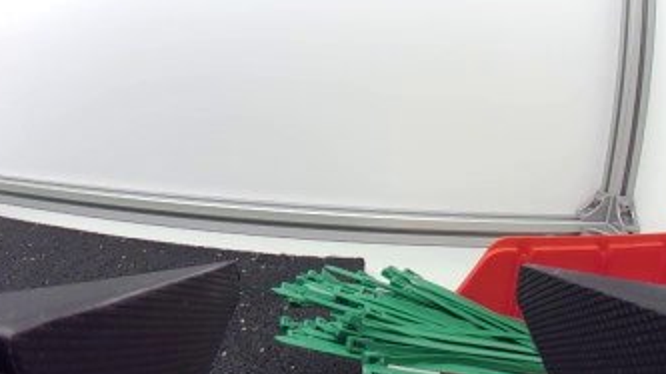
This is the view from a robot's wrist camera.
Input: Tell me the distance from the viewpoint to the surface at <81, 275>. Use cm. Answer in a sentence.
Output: Seen from the camera, the surface at <81, 275> lies at a depth of 44.0 centimetres.
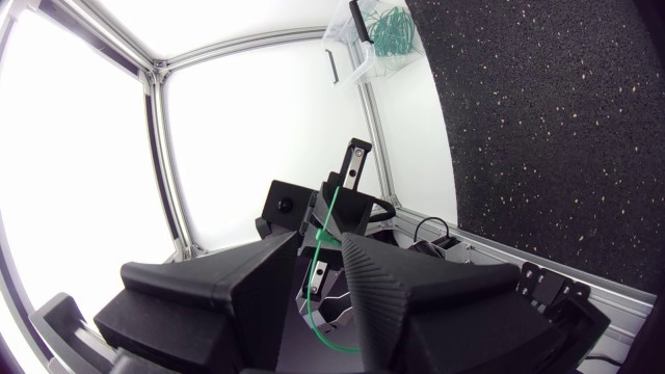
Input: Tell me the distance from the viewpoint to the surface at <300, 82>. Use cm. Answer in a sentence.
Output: Seen from the camera, the surface at <300, 82> lies at a depth of 79.0 centimetres.
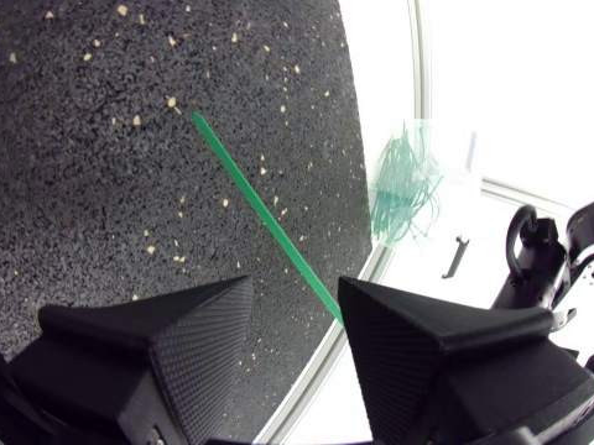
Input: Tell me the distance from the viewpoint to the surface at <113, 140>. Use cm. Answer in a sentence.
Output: Seen from the camera, the surface at <113, 140> lies at a depth of 10.5 centimetres.
